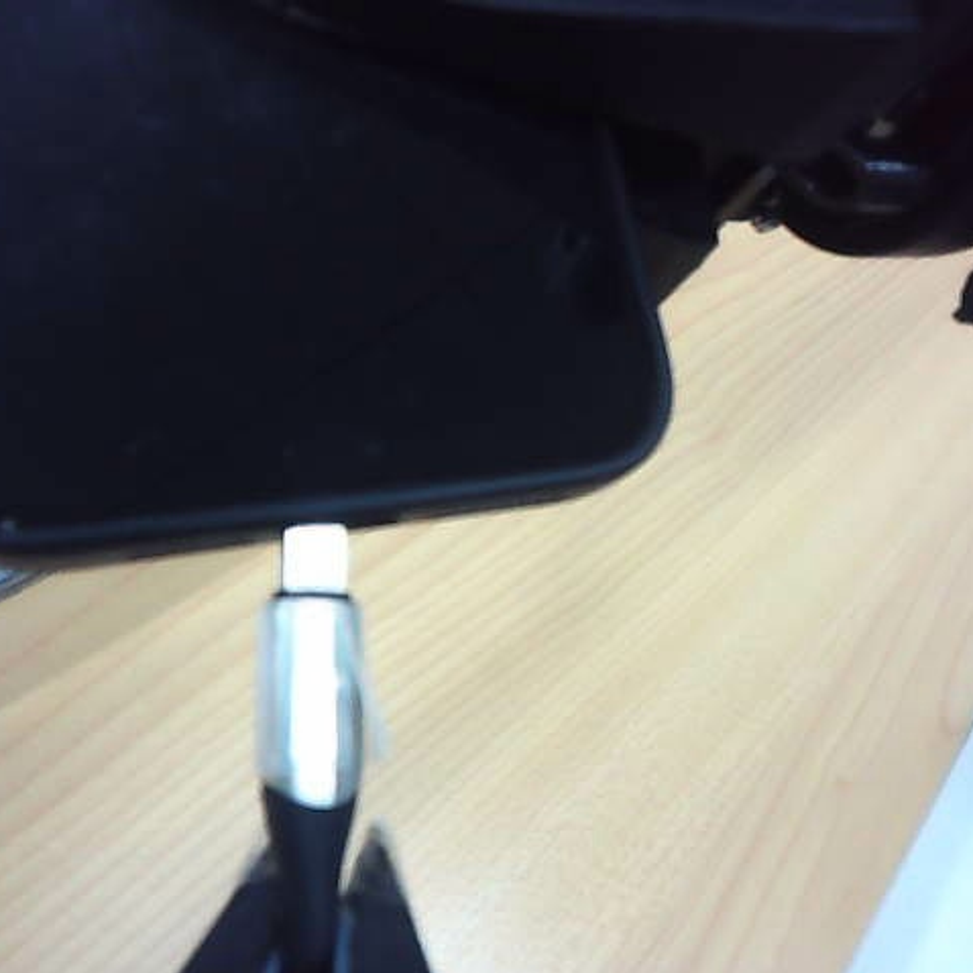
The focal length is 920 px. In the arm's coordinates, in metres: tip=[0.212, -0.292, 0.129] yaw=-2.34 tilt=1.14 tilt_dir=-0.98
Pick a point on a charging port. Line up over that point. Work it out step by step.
Charging port: pixel (318, 513)
Going straight down, the gripper lands at: (126, 963)
Offset right in the image ~ -0.012 m, after correcting for the viewing angle (in raw pixels, the point is right of the landing spot)
Offset up in the image ~ 0.025 m
Image right, in the arm's axes = (cos(yaw), sin(yaw)) = (cos(-2.34), sin(-2.34)) = (-0.696, -0.718)
Image up, in the arm's axes = (-sin(yaw), cos(yaw)) = (0.718, -0.696)
Move = offset right * image right + offset up * image up = -0.012 * (-0.696, -0.718) + 0.025 * (0.718, -0.696) = (0.026, -0.009) m
Goal = tip + move = (0.212, -0.292) + (0.026, -0.009) = (0.238, -0.301) m
Length of the move = sqrt(0.026**2 + (-0.009)**2) = 0.028 m
Already lined up (within 0.02 m)? 0.028 >= 0.02, so no
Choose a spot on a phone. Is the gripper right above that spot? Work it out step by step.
Phone: pixel (257, 253)
Going straight down, the gripper lands at: (126, 963)
Offset right in the image ~ -0.023 m, after correcting for the viewing angle (in raw pixels, the point is right of the landing spot)
Offset up in the image ~ 0.049 m
Image right, in the arm's axes = (cos(yaw), sin(yaw)) = (cos(-2.34), sin(-2.34)) = (-0.696, -0.718)
Image up, in the arm's axes = (-sin(yaw), cos(yaw)) = (0.718, -0.696)
Move = offset right * image right + offset up * image up = -0.023 * (-0.696, -0.718) + 0.049 * (0.718, -0.696) = (0.051, -0.018) m
Goal = tip + move = (0.212, -0.292) + (0.051, -0.018) = (0.263, -0.310) m
Length of the move = sqrt(0.051**2 + (-0.018)**2) = 0.054 m
Lined up (within 0.02 m)? 0.054 >= 0.02, so no
